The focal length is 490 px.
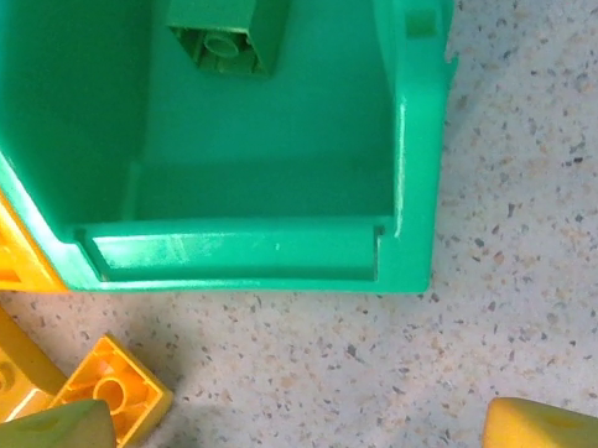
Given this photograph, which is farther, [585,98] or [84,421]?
[585,98]

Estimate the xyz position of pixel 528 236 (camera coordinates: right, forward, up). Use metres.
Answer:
(0.079, 0.168, -0.005)

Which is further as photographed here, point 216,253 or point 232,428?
point 232,428

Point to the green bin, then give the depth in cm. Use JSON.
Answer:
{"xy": [251, 259], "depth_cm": 14.7}

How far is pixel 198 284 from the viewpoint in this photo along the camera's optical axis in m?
0.154

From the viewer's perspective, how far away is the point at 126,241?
14.9 centimetres

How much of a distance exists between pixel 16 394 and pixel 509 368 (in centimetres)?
18.0

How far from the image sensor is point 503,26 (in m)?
0.181

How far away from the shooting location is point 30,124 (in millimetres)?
135

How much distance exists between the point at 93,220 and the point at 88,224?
0.011m

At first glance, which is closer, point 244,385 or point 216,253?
point 216,253

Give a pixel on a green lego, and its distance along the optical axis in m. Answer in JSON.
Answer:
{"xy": [221, 11], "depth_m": 0.165}

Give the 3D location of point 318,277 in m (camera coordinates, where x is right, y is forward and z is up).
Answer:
(0.006, 0.146, -0.016)

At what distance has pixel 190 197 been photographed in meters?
0.191

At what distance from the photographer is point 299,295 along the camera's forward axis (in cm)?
18.1

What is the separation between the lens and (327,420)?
172mm

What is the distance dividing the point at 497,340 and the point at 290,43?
13.5cm

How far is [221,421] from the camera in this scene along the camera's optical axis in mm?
180

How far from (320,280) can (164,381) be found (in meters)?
0.085
